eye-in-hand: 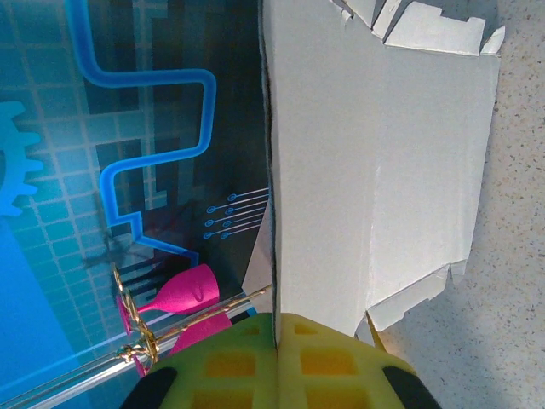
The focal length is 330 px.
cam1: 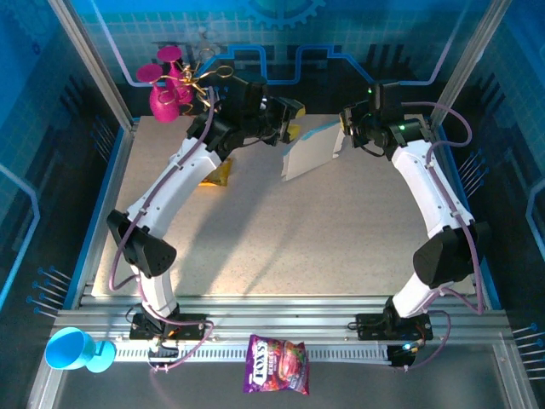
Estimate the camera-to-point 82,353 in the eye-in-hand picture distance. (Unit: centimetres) About 69.0 centimetres
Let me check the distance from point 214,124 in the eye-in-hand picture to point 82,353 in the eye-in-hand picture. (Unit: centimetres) About 57.4 centimetres
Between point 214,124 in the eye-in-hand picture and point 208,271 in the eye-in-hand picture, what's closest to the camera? Point 214,124 in the eye-in-hand picture
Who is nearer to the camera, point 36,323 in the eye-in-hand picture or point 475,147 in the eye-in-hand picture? Point 475,147 in the eye-in-hand picture
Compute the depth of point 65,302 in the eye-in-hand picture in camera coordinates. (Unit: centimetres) About 55.5 centimetres
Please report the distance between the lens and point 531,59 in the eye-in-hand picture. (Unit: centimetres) About 26.8 centimetres
